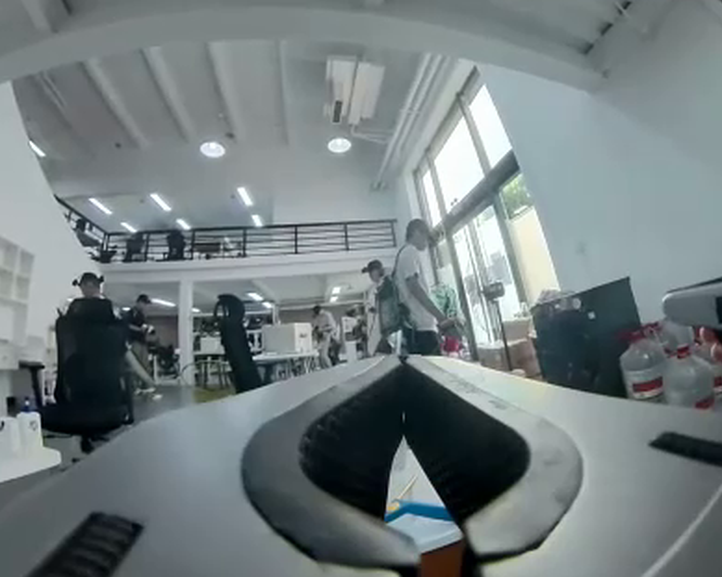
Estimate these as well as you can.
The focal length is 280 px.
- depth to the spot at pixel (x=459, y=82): 149.3 in
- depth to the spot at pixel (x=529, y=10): 42.3 in
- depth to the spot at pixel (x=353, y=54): 166.3 in
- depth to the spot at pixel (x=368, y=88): 178.1 in
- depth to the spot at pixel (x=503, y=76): 99.7 in
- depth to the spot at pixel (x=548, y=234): 99.2 in
